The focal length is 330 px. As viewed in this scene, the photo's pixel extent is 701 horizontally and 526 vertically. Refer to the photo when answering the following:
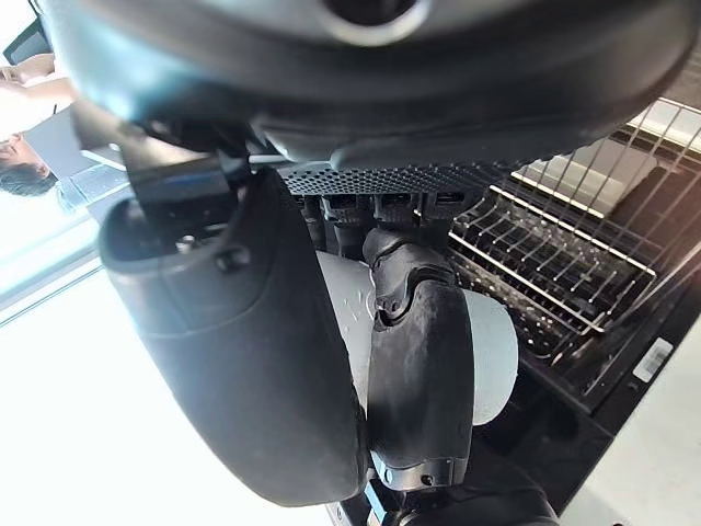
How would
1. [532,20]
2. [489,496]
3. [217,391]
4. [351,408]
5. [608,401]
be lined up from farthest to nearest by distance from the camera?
[608,401] → [489,496] → [351,408] → [217,391] → [532,20]

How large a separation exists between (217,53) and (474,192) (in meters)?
0.081

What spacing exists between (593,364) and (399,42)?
39.4 cm

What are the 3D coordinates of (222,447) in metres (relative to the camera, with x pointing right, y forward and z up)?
(-0.026, 0.068, -0.035)

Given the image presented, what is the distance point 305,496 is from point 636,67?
107 millimetres

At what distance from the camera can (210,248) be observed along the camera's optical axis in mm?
50

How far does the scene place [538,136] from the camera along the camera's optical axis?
0.052 m

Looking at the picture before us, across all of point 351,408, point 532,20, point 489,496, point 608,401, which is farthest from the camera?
point 608,401

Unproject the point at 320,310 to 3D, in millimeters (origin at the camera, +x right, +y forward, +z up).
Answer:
(-6, 69, -7)

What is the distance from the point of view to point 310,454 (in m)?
0.077

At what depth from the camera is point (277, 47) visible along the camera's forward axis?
4.2 centimetres

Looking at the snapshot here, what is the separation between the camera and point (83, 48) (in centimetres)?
4.2

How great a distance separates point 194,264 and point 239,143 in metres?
0.020

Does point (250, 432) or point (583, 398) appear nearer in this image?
point (250, 432)

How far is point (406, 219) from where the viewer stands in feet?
0.401

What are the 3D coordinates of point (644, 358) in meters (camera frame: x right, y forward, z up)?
(0.288, 0.320, -0.081)

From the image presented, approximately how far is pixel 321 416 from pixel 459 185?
0.226 feet

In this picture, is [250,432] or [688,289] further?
[688,289]

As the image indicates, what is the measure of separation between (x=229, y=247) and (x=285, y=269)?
0.039 ft

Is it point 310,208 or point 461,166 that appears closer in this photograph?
point 461,166

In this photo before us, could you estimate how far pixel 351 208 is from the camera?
5.06 inches

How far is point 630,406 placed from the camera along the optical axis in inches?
11.67

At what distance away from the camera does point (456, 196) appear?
10.6 centimetres
